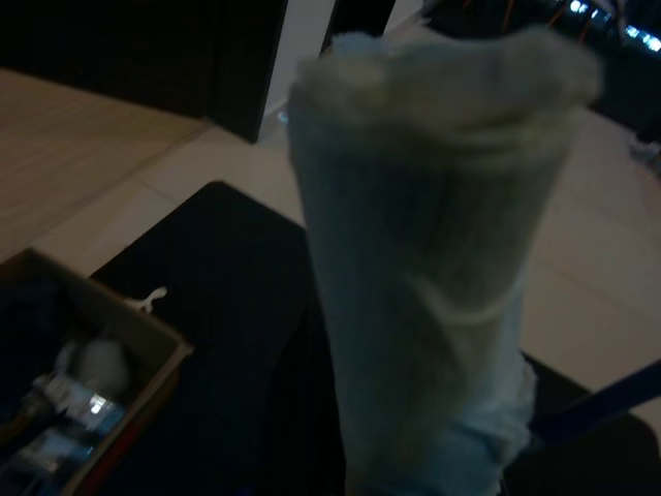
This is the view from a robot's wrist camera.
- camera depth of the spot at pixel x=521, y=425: 7.7 cm.
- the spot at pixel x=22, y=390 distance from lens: 56.5 cm.
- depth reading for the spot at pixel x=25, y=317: 67.6 cm.
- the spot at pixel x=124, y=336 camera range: 75.5 cm.
